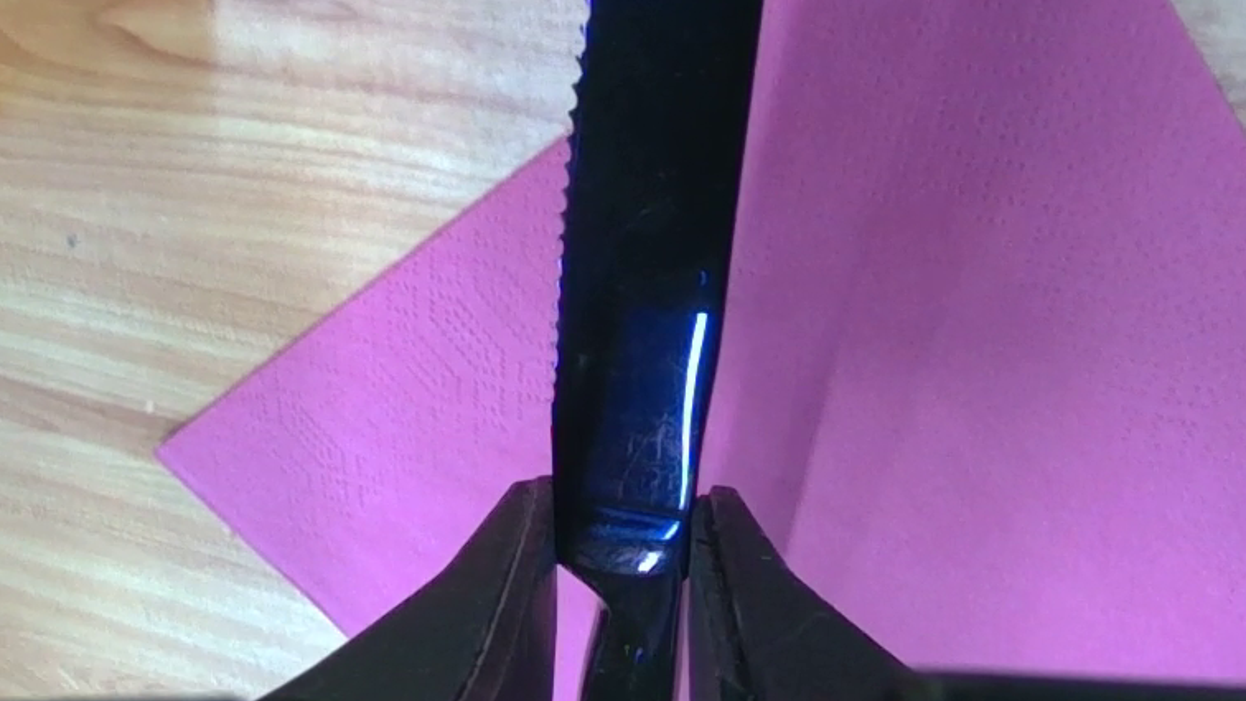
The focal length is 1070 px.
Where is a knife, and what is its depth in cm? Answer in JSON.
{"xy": [666, 112], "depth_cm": 11.1}
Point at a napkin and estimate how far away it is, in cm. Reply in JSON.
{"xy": [1060, 363], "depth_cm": 15.8}
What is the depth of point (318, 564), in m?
0.233
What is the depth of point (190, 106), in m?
0.179
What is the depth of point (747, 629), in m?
0.092
